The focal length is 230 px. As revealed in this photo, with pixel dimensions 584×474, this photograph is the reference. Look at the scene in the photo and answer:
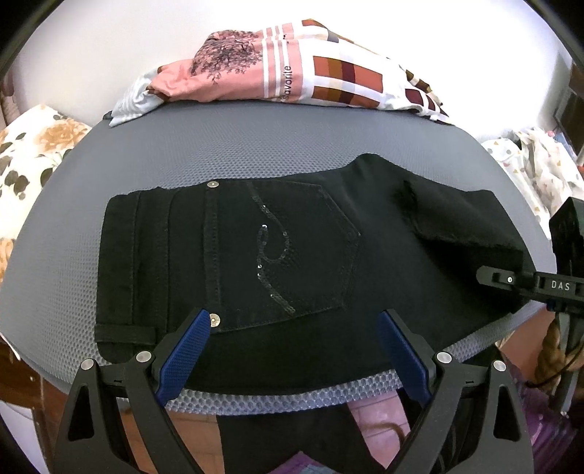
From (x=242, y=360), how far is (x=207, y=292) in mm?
55

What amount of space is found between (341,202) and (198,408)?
0.213m

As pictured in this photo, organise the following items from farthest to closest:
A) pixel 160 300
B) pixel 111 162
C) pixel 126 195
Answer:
1. pixel 111 162
2. pixel 126 195
3. pixel 160 300

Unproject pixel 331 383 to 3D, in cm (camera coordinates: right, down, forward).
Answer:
(2.8, 9.9, 13.9)

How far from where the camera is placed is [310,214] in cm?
18.9

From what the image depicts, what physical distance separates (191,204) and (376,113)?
0.476m

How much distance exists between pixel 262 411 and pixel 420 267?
18.9cm

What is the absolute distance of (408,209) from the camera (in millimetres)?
228

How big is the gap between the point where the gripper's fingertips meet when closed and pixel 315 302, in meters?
0.037

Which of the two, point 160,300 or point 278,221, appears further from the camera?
point 278,221

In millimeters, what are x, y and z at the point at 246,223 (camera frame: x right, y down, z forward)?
(-37, -18, 174)

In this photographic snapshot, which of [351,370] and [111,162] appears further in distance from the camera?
[111,162]

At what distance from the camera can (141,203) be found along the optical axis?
157 mm

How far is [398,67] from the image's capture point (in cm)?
41.1

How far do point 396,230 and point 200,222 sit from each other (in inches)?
7.20

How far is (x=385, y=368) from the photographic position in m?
0.147

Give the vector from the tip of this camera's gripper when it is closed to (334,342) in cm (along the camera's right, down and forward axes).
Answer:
(3.0, 3.6, 2.1)

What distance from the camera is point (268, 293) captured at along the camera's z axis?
160mm

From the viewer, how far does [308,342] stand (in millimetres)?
149

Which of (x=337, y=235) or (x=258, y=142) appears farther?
(x=258, y=142)

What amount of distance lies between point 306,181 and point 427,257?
0.475ft

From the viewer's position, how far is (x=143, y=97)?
1.136 ft

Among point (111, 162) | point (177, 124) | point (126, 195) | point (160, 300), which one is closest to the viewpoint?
point (160, 300)

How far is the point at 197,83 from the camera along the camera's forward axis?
340 millimetres

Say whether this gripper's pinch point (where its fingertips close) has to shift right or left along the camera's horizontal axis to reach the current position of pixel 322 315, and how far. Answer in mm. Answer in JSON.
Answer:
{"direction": "right", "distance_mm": 22}

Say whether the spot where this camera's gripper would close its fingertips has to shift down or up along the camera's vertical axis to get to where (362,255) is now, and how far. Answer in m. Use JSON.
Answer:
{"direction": "up", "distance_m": 0.027}

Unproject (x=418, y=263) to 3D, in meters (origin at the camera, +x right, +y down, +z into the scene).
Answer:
(0.122, 0.017, 0.195)
